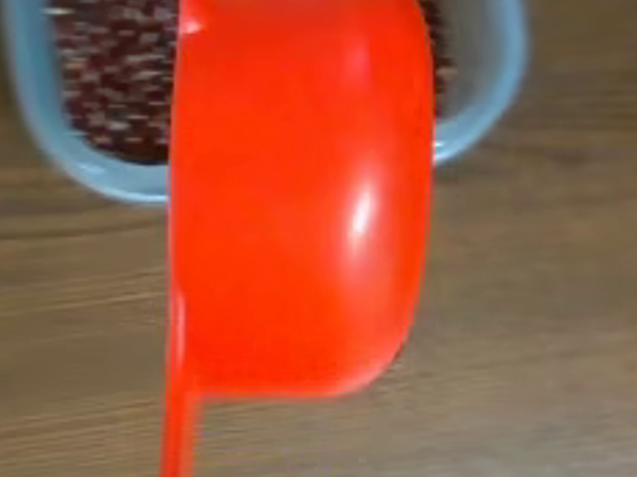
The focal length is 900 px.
[request] How far is it from the point at (28, 332) over to the point at (324, 464)?
[A] 12.2 centimeters
[B] 50.1 centimeters
[C] 24.7 centimeters
[reply] [A]
[request] How far is it from the point at (139, 241) over to the point at (97, 279)?
[reply] 2.2 centimeters
[request] How far is it from the point at (34, 456) over to the point at (9, 417)?
[reply] 1.7 centimeters
[request] Now determine: the point at (9, 417) or the point at (627, 387), which is farther from the camera?
[A] the point at (627, 387)
[B] the point at (9, 417)
[reply] [A]
